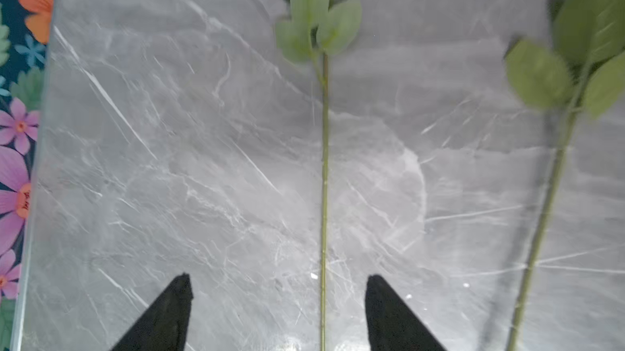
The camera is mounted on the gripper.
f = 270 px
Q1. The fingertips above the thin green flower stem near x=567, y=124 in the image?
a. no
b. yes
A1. a

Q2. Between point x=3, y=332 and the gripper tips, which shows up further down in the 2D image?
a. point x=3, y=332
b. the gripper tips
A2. a

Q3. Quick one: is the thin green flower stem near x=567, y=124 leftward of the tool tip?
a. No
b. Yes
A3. a

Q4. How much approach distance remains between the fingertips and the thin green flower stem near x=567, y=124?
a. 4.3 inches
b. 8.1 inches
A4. a

